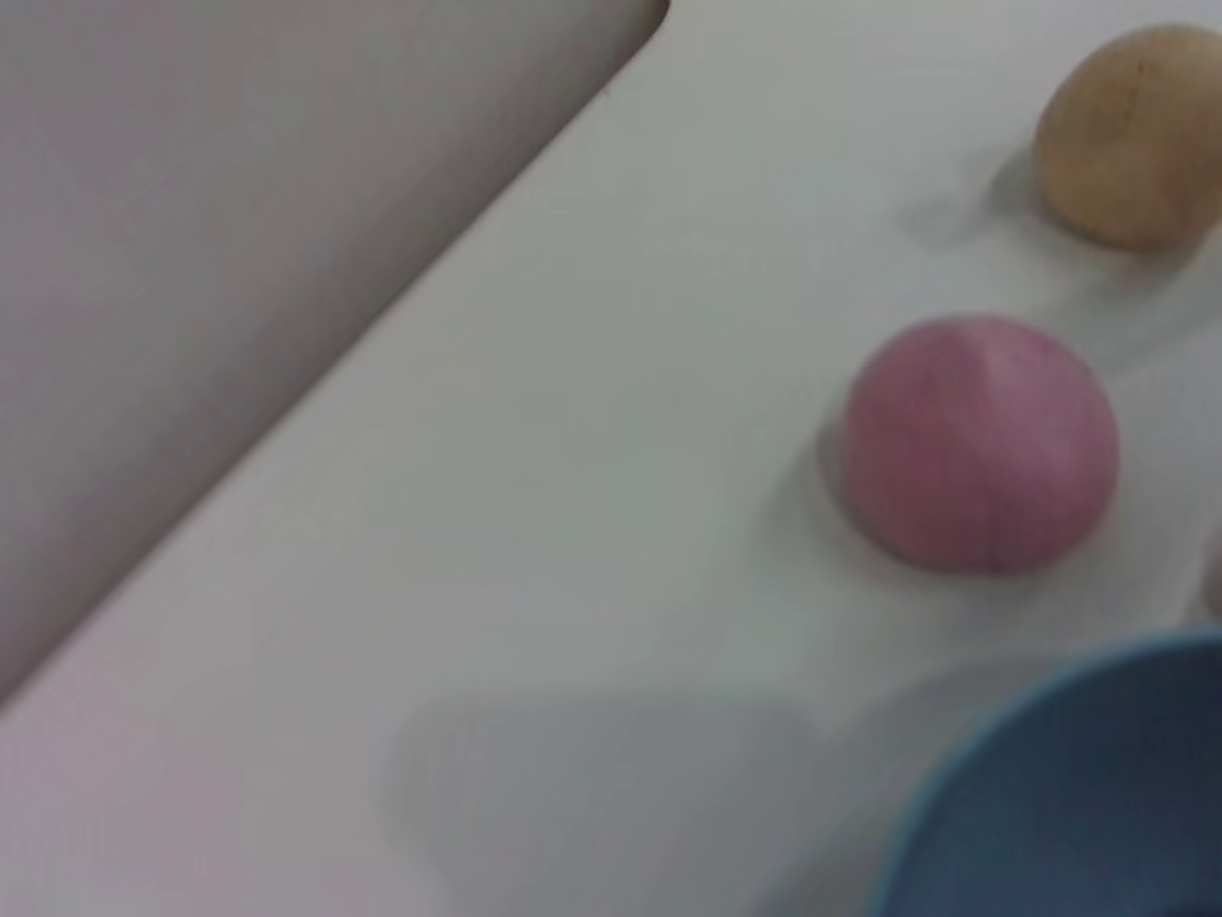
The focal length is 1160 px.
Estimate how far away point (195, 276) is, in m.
0.338
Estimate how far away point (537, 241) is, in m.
0.374
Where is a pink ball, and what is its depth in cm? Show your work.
Pixel: (978, 442)
Opposite edges: (972, 572), (988, 315)
Size in pixels = sqrt((988 - 972)^2 + (572 - 315)^2) = 257 px
True size: about 6.3 cm
Depth = focal length * true size / size in pixels = 1160 * 6.3 / 257 = 28.4 cm
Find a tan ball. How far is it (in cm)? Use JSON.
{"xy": [1137, 136], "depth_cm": 31.2}
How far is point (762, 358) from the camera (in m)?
0.338
